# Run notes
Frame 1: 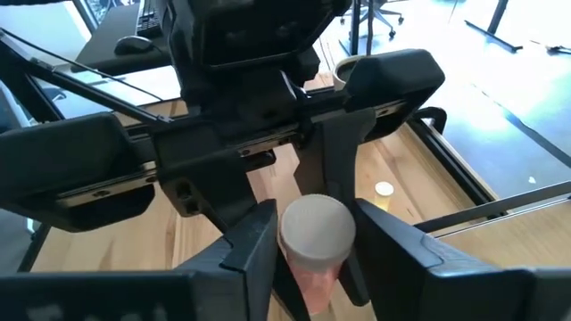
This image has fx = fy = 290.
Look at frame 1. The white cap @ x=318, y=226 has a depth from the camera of 101 millimeters.
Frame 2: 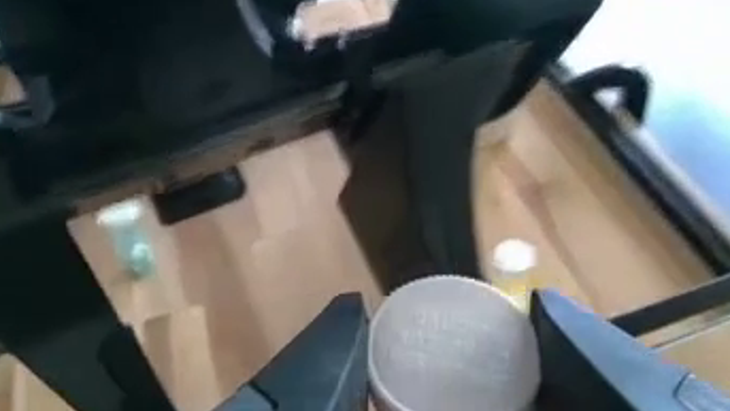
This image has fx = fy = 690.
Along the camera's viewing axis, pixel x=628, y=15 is 2306 millimeters out.
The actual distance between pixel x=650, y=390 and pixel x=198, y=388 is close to 427 millimeters.
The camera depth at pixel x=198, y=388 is 462 millimeters.
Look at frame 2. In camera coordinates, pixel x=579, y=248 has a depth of 526 millimeters.
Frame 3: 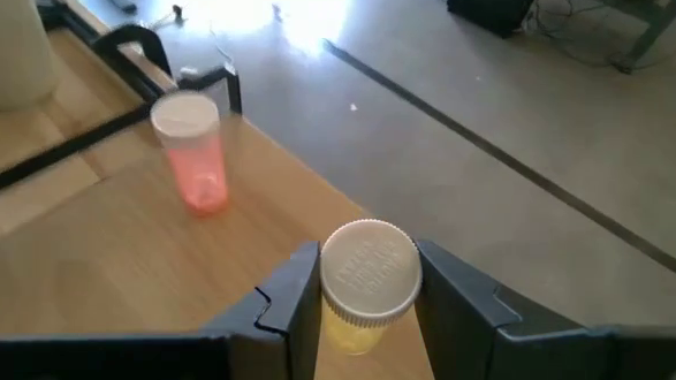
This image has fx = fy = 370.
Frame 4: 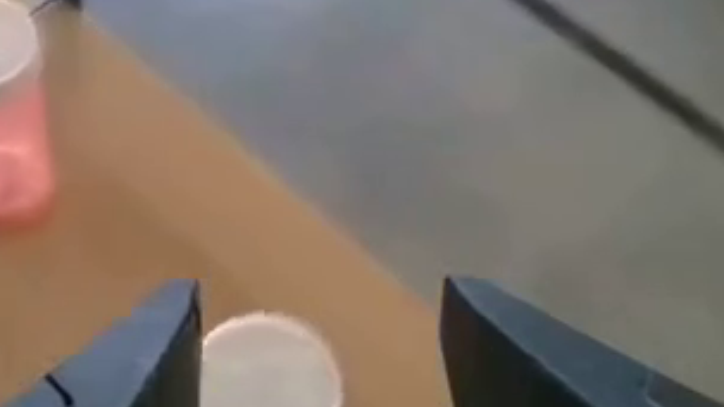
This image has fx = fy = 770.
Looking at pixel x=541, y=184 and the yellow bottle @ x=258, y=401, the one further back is pixel x=541, y=184.
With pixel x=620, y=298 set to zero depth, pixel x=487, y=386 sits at -1340 millimeters.
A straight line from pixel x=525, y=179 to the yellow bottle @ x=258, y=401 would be 1433 millimeters long.
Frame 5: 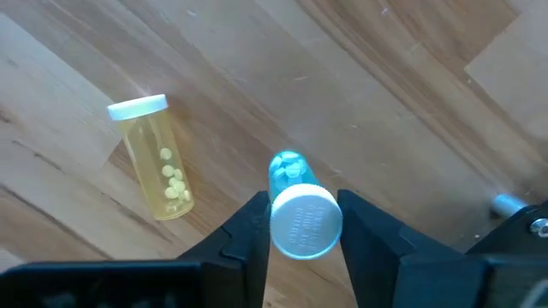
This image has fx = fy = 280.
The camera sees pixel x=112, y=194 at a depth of 169 millimeters.
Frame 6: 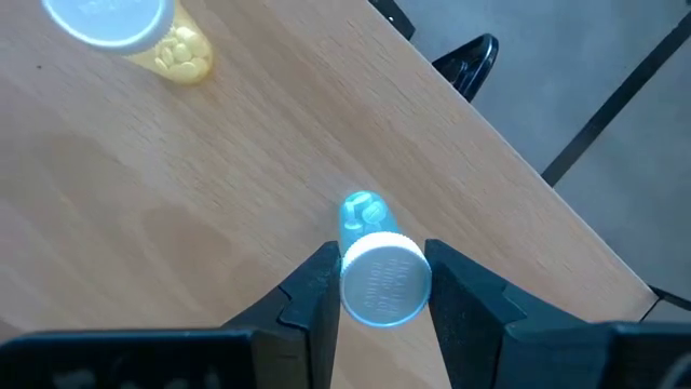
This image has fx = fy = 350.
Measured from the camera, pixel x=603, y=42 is 1229 millimeters away.
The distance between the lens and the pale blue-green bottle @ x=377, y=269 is 93 millimeters.
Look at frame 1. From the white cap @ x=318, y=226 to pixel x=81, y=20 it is 3965 millimeters.
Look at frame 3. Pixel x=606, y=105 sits 2065 millimeters from the camera.
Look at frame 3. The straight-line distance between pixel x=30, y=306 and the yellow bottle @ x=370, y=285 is 159 millimeters.
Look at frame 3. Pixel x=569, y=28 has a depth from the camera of 2549 millimeters.
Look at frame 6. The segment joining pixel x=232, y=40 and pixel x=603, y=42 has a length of 1510 millimeters.
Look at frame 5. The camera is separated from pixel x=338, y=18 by 141 millimeters.
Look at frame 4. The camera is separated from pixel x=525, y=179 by 1519 millimeters.
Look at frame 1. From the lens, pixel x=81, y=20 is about 3016 millimeters away.
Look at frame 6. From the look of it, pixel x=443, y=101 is 166 millimeters from the camera.
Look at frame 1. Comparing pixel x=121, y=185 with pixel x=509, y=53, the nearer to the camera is pixel x=121, y=185.
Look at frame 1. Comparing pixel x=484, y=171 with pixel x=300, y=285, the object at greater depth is pixel x=484, y=171.
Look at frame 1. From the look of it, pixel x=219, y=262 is 61 millimeters from the camera.
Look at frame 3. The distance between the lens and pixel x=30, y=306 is 159 millimeters.
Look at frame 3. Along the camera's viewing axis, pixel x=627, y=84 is 2217 millimeters out.
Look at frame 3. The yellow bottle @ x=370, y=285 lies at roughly 90 millimeters from the camera.
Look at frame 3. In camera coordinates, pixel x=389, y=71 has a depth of 1983 millimeters.
